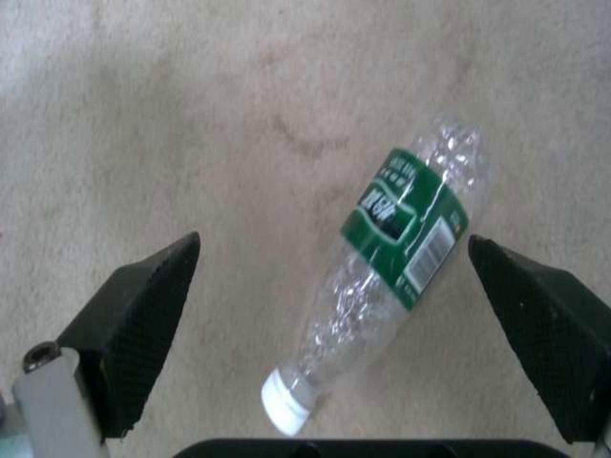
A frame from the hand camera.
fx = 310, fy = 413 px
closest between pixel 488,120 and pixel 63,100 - Pixel 488,120
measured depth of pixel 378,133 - 24.7 centimeters
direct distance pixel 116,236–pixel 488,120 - 31.8 centimeters
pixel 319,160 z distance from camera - 25.4 centimeters
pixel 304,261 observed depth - 24.4 centimeters
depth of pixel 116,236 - 27.7 centimeters
